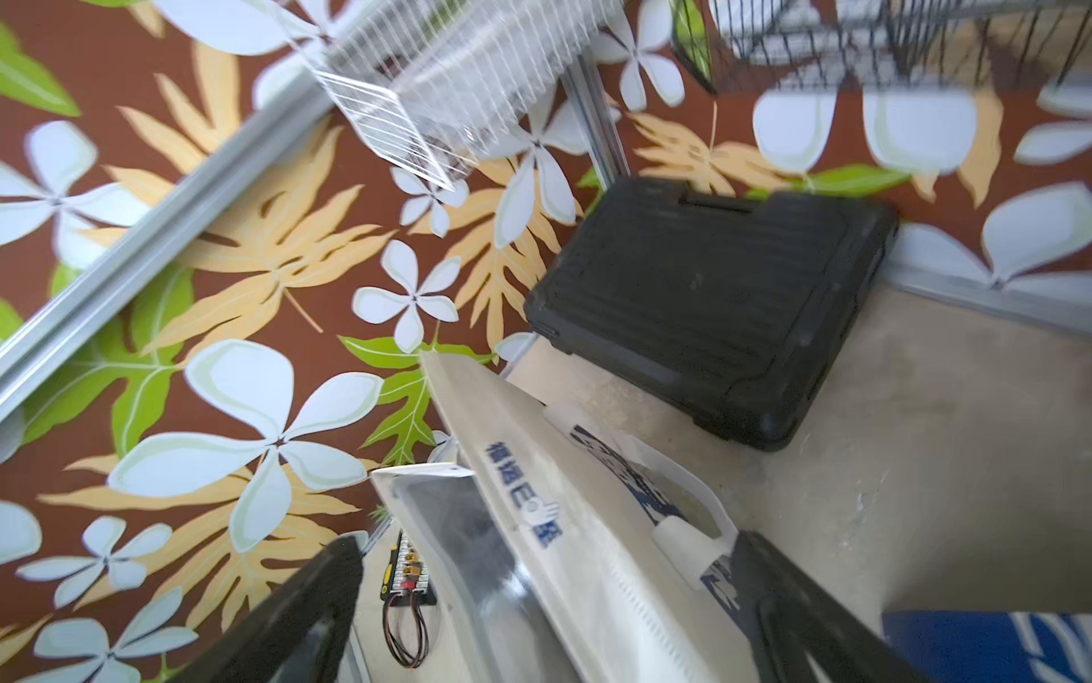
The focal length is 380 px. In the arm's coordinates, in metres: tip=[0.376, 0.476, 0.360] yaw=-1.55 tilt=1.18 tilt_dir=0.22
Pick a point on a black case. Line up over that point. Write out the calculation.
Black case: pixel (703, 292)
Going straight down, the gripper lands at: (717, 639)
Gap right in the picture ≈ 0.070 m (as if seen from straight overhead; perspective puts the point's pixel left of the landing spot)
Gap up in the picture ≈ 0.293 m
Picture right, in the arm's axes = (cos(yaw), sin(yaw)) = (cos(-1.55), sin(-1.55)) = (0.021, -1.000)
Picture up, in the arm's axes = (-sin(yaw), cos(yaw)) = (1.000, 0.021)
Move = gap right × picture right + gap up × picture up = 0.070 × (0.021, -1.000) + 0.293 × (1.000, 0.021) = (0.294, -0.064) m
Target = tip + move = (0.376, 0.476) + (0.294, -0.064) = (0.670, 0.412) m
Length of the move = √(0.294² + (-0.064)²) = 0.301 m
Already lined up (within 0.02 m)? 0.301 ≥ 0.02, so no
